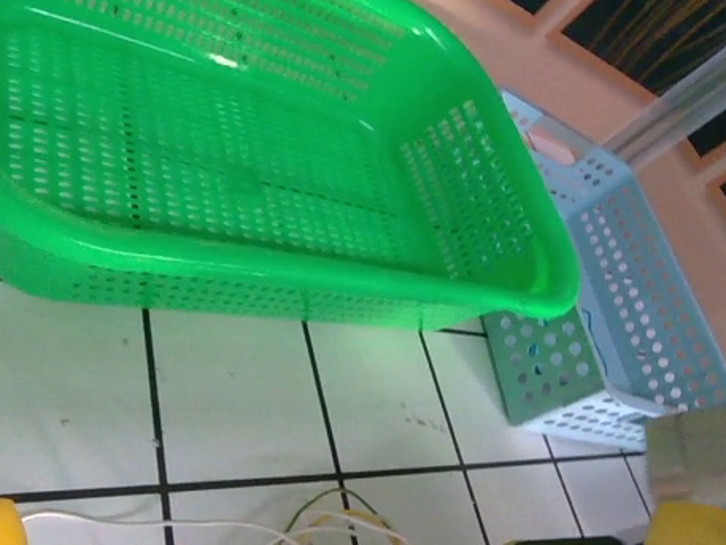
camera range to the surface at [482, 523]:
14.9in.
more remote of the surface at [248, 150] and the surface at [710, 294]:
The surface at [710, 294].
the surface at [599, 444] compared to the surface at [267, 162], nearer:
The surface at [267, 162].
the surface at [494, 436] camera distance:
17.0in.
